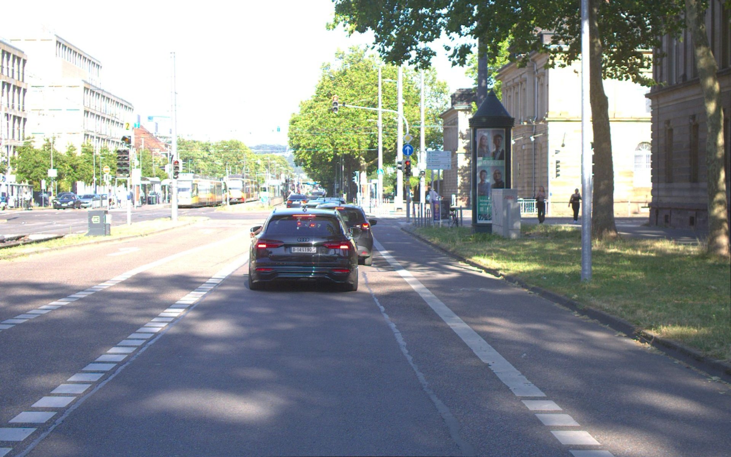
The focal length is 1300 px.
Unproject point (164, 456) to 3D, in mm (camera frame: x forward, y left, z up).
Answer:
(8000, 1219, -1414)

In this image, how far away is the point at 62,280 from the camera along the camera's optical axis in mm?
23533

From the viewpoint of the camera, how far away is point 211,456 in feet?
26.0

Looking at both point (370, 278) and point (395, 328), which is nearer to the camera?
point (395, 328)

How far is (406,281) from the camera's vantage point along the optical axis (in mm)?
25538

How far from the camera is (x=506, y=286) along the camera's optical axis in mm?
24365

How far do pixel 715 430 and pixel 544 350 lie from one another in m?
4.81

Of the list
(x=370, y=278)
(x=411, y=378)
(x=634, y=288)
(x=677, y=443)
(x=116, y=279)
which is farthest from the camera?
(x=370, y=278)

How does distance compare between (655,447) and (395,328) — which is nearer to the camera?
(655,447)

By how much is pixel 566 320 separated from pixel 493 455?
9438 millimetres

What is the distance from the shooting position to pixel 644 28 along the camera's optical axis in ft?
129

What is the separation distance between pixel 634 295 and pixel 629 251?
1254cm

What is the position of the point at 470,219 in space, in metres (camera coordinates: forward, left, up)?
(54.98, -4.52, 0.18)

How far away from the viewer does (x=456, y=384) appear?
1138cm

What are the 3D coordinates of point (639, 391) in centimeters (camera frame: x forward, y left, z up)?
(1108, -234, -141)

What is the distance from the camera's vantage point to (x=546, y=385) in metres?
11.5

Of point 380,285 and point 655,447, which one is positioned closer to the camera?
point 655,447

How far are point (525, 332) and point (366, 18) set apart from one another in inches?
859

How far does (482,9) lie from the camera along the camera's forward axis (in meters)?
38.1

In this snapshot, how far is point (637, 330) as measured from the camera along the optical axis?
15.5 meters

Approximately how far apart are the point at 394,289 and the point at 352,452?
15225 mm

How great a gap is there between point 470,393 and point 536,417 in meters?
1.28

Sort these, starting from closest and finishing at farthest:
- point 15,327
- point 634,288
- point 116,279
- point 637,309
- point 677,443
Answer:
point 677,443, point 15,327, point 637,309, point 634,288, point 116,279
